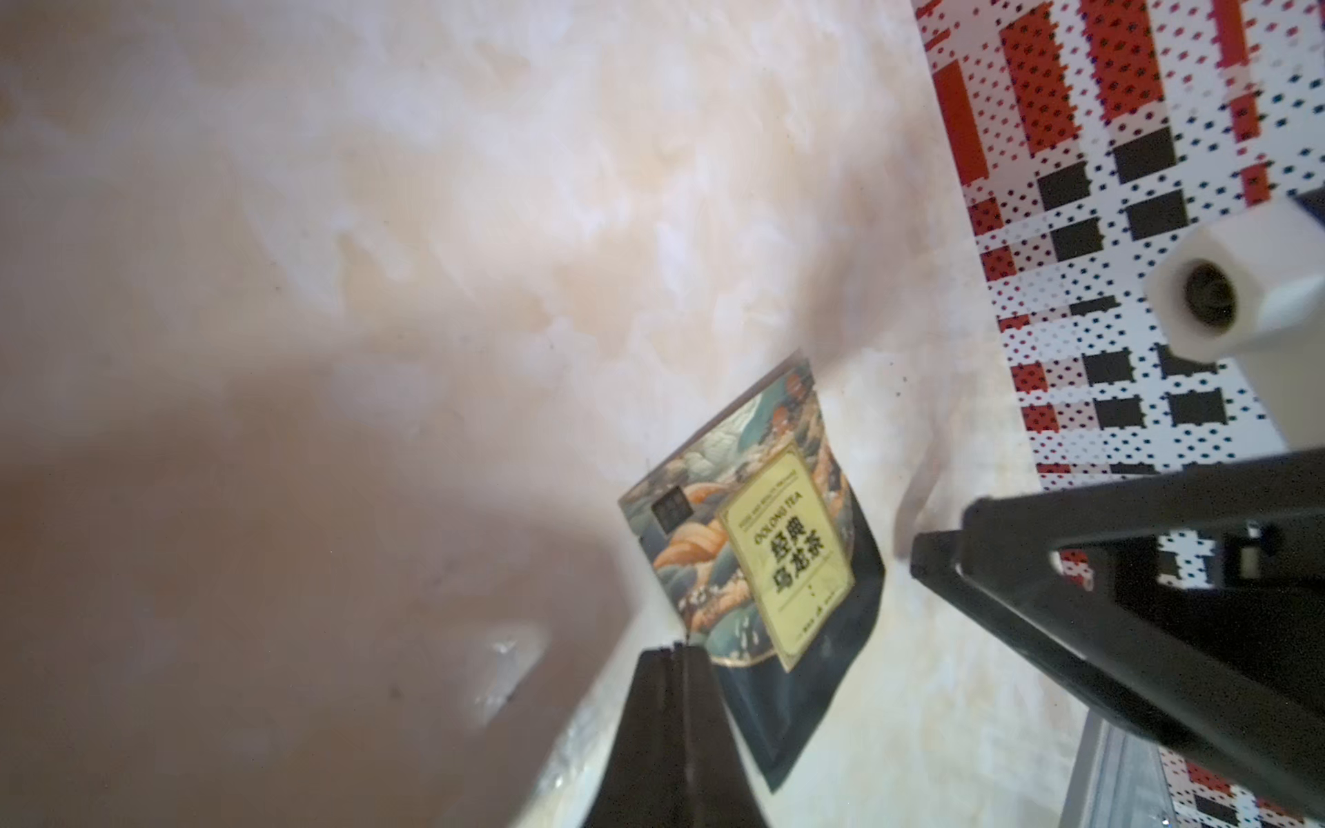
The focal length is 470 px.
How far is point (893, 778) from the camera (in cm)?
16.6
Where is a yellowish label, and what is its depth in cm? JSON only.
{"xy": [775, 515], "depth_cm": 14.1}
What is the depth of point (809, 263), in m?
0.161
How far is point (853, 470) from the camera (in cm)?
16.7
